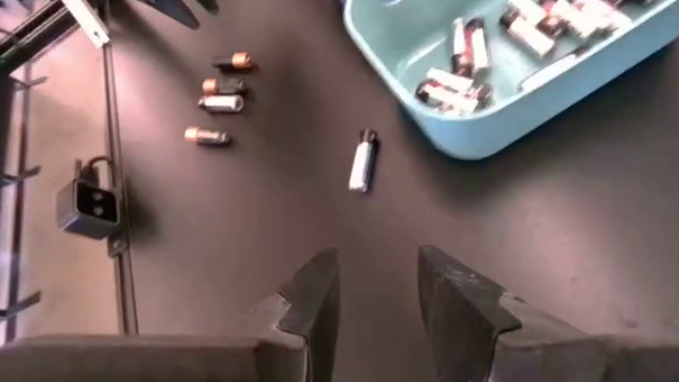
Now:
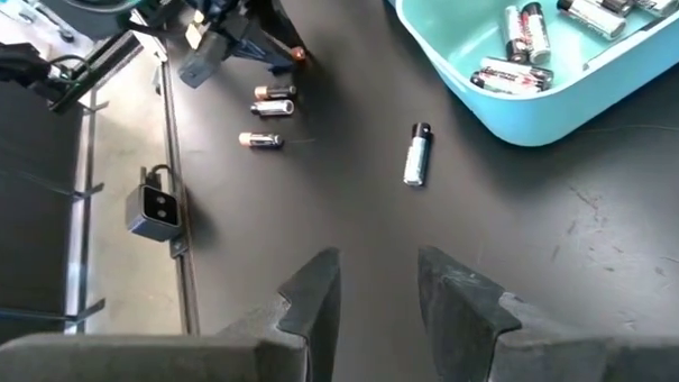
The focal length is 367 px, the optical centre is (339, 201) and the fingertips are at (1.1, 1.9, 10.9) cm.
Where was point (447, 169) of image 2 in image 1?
[393, 178]
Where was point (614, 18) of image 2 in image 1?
[547, 40]
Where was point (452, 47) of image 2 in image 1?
[399, 57]
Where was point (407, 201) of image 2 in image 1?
[353, 206]
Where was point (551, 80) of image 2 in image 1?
[490, 95]
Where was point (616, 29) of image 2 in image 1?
[549, 51]
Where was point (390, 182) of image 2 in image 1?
[336, 185]
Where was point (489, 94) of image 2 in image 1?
[433, 114]
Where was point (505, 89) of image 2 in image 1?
[448, 101]
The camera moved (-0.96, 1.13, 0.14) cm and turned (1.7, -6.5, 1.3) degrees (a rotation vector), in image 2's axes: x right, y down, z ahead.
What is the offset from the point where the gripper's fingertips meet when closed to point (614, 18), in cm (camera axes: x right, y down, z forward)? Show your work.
In image 1: (547, 40)
Lens distortion: small
Corrected for the turn = (547, 40) rotated by (-1.7, 6.5, -1.3) degrees = (599, 36)
Shift in y = 36 - 18 = 18 px
Pixels from centre = 36 - 201 = -165 px
Depth = (focal length * move down - pixels from centre * move ahead) / shift = (367 * 1.13 - (-165) * 0.14) / 18 = (414.71 - (-23.1)) / 18 = 437.81 / 18 = 24.3 cm
Right of the camera: about 18.4 cm
Down from the camera: about -12.3 cm
From the fingertips = (right, down, depth) - fingertips = (18.4, -12.3, 24.3) - (1.1, 1.9, 10.9) = (17.3, -14.2, 13.4) cm
If I closed now, would that point be between the fingertips? no
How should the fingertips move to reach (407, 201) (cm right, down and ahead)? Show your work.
In image 1: (353, 206)
Lens distortion: small
Corrected for the turn = (353, 206) rotated by (-1.7, 6.5, -1.3) degrees = (395, 216)
Shift in y = 216 - 201 = 15 px
Pixels from centre = 216 - 201 = 15 px
Depth = (focal length * move down - pixels from centre * move ahead) / shift = (367 * 1.13 - 15 * 0.14) / 15 = (414.71 - 2.1) / 15 = 412.61 / 15 = 27.5 cm
Right of the camera = (x - centre x) * depth / focal length = (407 - 339) * 27.5 / 367 = 5.1 cm
Down from the camera = (y - centre y) * depth / focal length = (201 - 201) * 27.5 / 367 = 0.0 cm
From the fingertips = (right, down, depth) - fingertips = (5.1, 0.0, 27.5) - (1.1, 1.9, 10.9) = (4.0, -1.9, 16.6) cm
If I closed now, would that point be between the fingertips? no
